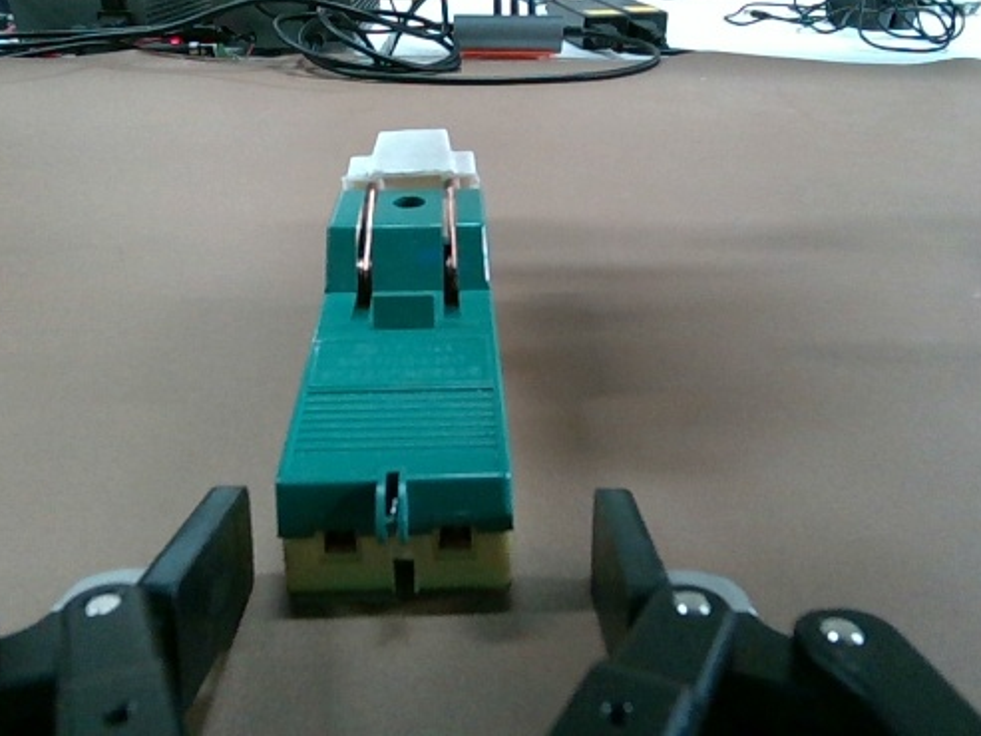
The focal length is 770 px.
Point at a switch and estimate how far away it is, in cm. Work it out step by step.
Location: (398, 420)
Endpoints: (306, 372), (500, 361)
Size in pixels = √((500 − 306)² + (372 − 361)²) = 194 px
Actual size ≈ 4.2 cm
Distance = focal length × actual size / size in pixels = 770 × 4.2 / 194 = 16.7 cm
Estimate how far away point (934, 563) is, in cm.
15.7
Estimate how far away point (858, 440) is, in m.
0.193
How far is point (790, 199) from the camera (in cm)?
34.7
